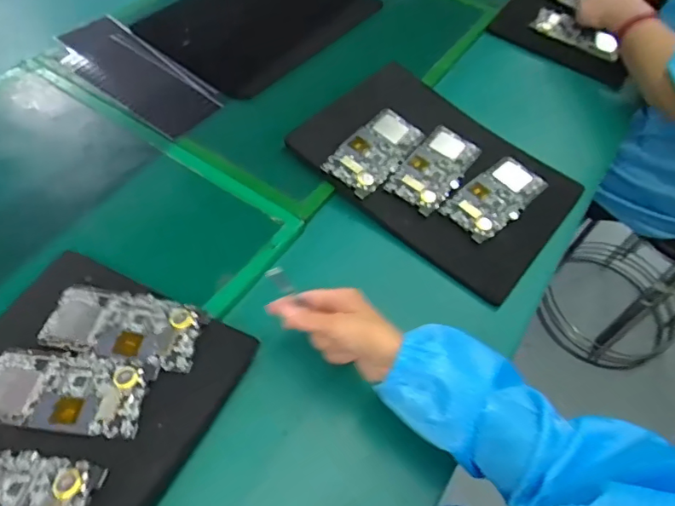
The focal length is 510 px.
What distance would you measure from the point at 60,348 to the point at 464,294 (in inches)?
17.31

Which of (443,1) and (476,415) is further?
(443,1)

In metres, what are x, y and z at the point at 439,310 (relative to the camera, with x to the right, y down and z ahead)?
(0.129, 0.073, 0.651)

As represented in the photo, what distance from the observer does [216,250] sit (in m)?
0.607

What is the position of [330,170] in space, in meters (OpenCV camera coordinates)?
(-0.009, -0.105, 0.654)

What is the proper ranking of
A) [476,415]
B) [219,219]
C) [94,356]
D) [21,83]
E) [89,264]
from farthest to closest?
[21,83]
[219,219]
[89,264]
[94,356]
[476,415]

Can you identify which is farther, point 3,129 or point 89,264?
point 3,129

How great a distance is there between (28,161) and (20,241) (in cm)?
11.8

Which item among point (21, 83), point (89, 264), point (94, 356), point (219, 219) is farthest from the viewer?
point (21, 83)

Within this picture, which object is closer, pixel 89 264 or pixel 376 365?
pixel 376 365

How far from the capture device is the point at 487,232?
63.9 cm

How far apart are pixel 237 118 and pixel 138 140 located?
13.9 centimetres

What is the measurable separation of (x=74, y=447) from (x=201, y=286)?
0.684 feet

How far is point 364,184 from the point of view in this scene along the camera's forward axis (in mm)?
654

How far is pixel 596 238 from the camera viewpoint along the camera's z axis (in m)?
1.410

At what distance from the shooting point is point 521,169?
702 mm

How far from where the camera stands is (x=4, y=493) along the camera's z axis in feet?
1.336

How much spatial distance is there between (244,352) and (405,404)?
0.565 feet

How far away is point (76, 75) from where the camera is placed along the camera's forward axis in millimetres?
733

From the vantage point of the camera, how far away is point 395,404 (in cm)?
46.4

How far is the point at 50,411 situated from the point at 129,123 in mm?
399

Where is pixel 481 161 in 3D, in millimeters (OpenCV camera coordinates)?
(204, -130, 730)

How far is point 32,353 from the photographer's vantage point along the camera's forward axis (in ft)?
1.637
